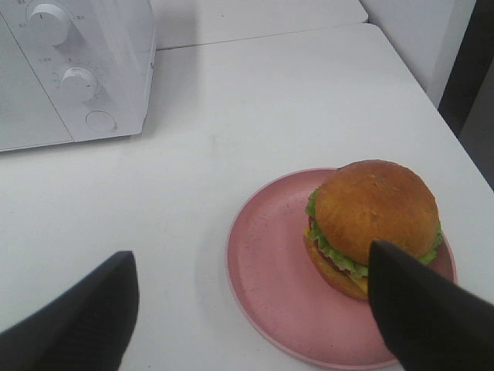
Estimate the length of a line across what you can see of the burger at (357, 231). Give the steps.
Physical size ≈ 12.2 cm
Opposite edges: (311, 258), (429, 190)
Size in the image = √((429 - 311)² + (258 - 190)²) = 136 px
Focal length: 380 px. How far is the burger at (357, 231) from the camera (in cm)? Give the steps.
Depth = focal length × physical size / size in the image = 380 × 12.2 / 136 = 34.1 cm
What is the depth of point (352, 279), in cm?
33.5
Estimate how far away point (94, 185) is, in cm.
49.3
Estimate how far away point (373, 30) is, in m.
0.691
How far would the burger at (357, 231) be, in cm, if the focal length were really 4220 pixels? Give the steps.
Depth = focal length × physical size / size in the image = 4220 × 12.2 / 136 = 378.6 cm
